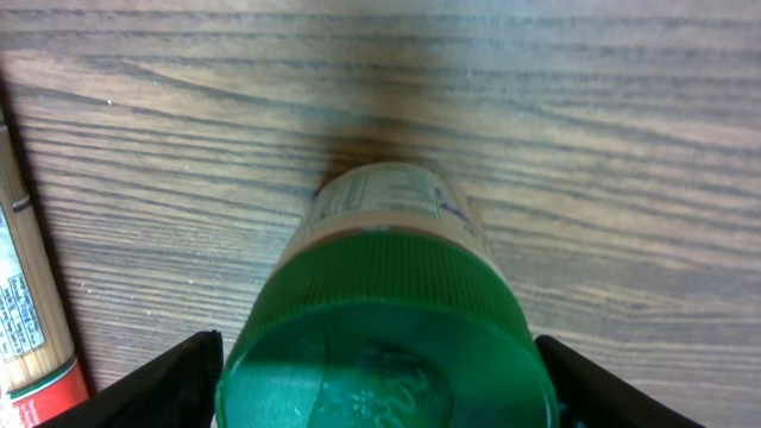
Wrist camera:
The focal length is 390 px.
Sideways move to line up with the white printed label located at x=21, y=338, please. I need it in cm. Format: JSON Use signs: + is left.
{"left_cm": 14}

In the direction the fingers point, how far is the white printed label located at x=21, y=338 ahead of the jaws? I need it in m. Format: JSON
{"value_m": 0.04}

